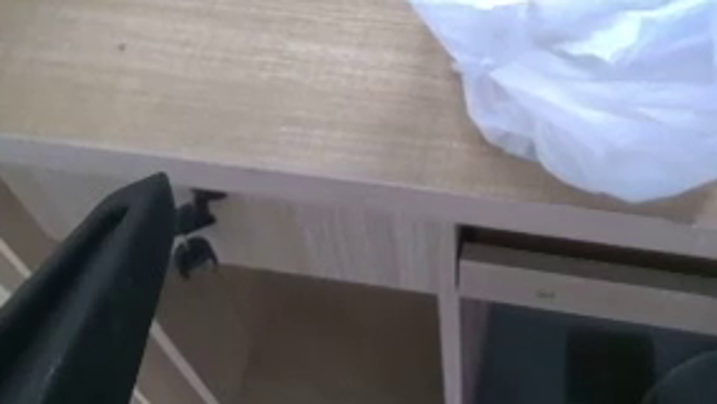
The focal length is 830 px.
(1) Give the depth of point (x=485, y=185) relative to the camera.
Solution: 0.389 m
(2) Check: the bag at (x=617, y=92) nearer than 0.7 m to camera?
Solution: yep
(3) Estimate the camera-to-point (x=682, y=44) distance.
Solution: 0.289 m
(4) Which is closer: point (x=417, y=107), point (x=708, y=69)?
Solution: point (x=708, y=69)
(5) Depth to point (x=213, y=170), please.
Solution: 0.417 m
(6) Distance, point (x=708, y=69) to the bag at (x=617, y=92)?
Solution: 0.035 m
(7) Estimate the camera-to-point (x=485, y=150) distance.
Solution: 0.399 m
